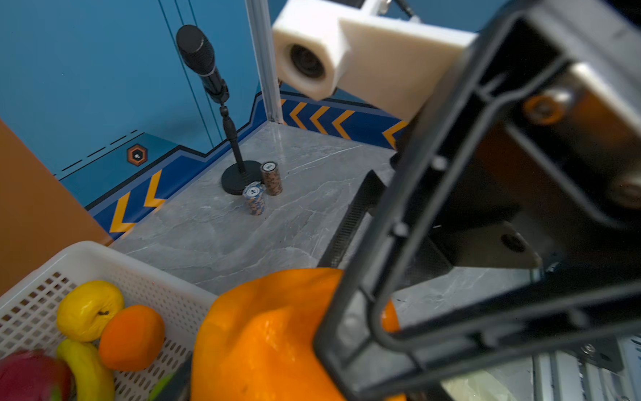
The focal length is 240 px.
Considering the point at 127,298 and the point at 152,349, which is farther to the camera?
the point at 127,298

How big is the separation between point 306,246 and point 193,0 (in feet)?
1.868

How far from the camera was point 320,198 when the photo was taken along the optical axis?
21.73 inches

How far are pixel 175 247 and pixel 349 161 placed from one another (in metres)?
0.441

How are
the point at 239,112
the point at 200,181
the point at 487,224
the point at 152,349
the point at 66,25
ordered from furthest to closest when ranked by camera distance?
the point at 239,112
the point at 200,181
the point at 66,25
the point at 152,349
the point at 487,224

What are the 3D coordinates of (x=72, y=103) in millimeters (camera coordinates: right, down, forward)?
(-431, -157, 391)

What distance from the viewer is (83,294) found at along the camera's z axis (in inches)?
12.63

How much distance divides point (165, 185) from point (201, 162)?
0.376 ft

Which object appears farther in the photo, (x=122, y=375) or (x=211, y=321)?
(x=122, y=375)

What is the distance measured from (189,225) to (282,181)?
9.00 inches

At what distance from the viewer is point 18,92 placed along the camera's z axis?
1.091ft

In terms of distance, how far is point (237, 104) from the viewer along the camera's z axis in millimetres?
726

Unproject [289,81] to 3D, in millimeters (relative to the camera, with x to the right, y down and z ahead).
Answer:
(-17, -58, 126)

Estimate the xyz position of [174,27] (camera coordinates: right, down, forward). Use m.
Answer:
(-0.319, -0.354, 0.506)

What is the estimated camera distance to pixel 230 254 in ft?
1.496

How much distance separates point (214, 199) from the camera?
1.840ft

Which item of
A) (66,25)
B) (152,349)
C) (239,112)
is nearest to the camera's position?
(152,349)

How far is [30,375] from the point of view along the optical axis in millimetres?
257

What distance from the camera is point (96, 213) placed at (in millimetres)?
467

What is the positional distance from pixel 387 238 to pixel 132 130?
2.019 ft

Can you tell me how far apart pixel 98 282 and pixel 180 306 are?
0.485 ft

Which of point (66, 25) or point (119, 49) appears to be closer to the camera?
point (66, 25)

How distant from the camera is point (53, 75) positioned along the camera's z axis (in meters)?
0.361
